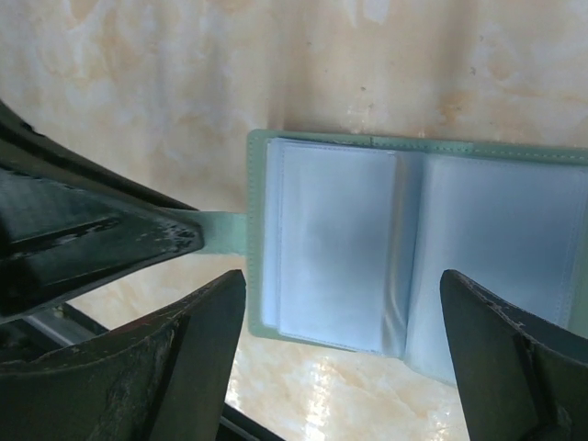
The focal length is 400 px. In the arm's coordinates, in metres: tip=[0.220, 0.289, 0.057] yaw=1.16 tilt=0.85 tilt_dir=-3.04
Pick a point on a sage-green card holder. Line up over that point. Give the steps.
Sage-green card holder: pixel (380, 210)
Going straight down, the gripper lands at: (376, 261)
Error right in the picture ≈ 0.002 m
Error up in the picture ≈ 0.023 m
Picture right, in the arm's axes = (cos(yaw), sin(yaw)) = (cos(1.16), sin(1.16)) = (0.399, 0.917)
Picture up, in the arm's axes = (-sin(yaw), cos(yaw)) = (-0.917, 0.399)
Move = error right * picture right + error up * picture up = 0.002 * (0.399, 0.917) + 0.023 * (-0.917, 0.399) = (-0.020, 0.011) m
Target = tip + move = (0.220, 0.289) + (-0.020, 0.011) = (0.200, 0.300) m
Distance to move = sqrt((-0.020)^2 + 0.011^2) = 0.023 m
Lined up already (within 0.02 m)? 0.023 >= 0.02, so no
